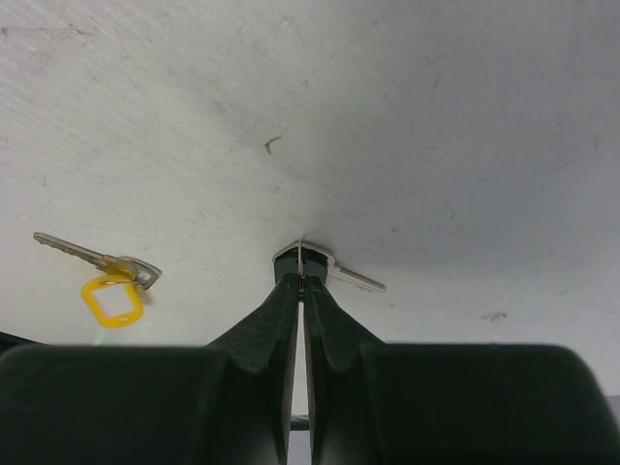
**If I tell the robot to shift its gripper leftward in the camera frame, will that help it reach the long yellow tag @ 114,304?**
yes

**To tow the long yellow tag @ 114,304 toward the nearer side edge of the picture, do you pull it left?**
yes

